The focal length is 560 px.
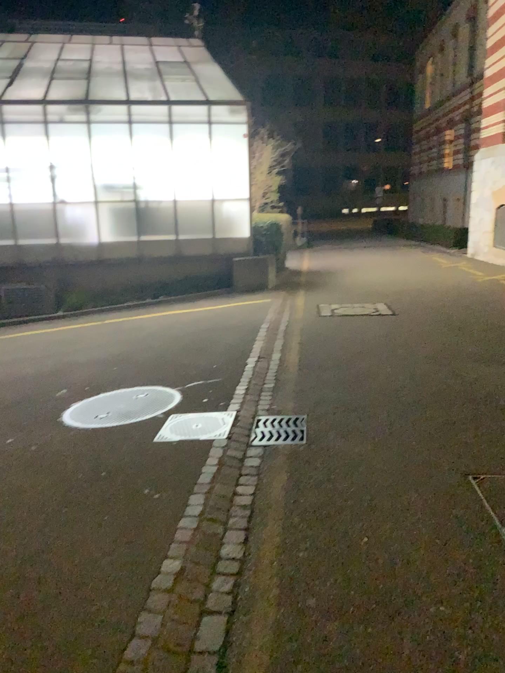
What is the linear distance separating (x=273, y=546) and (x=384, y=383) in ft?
8.27

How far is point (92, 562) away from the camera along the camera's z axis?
2469 millimetres

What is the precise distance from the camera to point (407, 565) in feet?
7.83

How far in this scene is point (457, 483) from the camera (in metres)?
3.05

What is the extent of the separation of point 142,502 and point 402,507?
135cm

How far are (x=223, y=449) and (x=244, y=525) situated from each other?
3.01ft

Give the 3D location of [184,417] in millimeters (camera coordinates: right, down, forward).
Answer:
(-509, 672, 4242)

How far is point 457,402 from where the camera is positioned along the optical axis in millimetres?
4344

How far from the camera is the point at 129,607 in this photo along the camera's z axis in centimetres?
217

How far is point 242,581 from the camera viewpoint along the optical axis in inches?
92.2

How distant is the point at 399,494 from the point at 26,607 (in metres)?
1.85

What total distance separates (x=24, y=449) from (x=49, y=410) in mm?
869

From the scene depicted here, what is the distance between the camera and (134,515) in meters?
2.85

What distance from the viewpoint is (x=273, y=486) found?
3.14 meters

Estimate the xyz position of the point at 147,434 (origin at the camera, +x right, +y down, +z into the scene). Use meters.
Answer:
(-0.74, 0.74, 3.98)

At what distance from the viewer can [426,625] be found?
204cm

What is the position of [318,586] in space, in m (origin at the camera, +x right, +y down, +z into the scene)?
(0.27, 1.04, 2.28)
